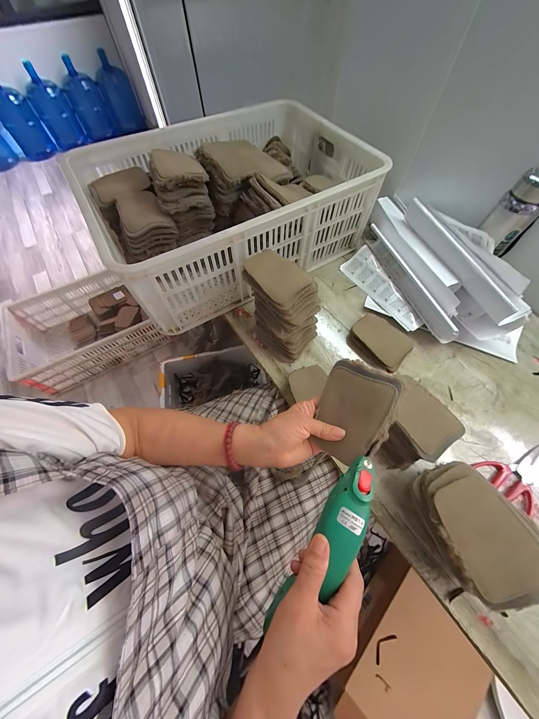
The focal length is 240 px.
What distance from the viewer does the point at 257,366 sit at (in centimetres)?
108.4

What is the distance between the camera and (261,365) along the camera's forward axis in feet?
1.67

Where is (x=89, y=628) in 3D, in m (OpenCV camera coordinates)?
(-0.121, 0.181, 0.159)

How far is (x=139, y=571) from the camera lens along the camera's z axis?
163mm

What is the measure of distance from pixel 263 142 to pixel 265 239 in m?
0.47

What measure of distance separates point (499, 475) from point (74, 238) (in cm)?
262.8

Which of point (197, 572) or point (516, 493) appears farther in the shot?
point (516, 493)

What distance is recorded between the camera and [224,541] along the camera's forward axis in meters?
0.33

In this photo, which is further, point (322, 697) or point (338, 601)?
point (322, 697)

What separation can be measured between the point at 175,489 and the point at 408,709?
0.89m

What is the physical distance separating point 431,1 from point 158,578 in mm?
1829

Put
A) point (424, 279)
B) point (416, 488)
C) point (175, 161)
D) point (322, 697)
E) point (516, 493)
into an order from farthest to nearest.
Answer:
point (322, 697)
point (424, 279)
point (175, 161)
point (516, 493)
point (416, 488)

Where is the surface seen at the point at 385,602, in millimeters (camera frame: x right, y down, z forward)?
(323, 679, 657)

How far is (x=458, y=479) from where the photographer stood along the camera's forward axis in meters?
0.32

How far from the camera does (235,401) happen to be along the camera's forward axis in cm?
50.4

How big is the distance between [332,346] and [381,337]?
102mm

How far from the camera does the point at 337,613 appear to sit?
0.21 m

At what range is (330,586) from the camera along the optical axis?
22.6cm

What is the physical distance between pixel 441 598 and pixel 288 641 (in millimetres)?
288

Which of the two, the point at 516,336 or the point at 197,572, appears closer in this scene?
the point at 197,572

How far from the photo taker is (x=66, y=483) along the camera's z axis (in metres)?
0.20

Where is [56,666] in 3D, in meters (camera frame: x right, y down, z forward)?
(-0.130, 0.187, 0.143)

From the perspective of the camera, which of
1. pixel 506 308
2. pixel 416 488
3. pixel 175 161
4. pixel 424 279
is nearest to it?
pixel 416 488
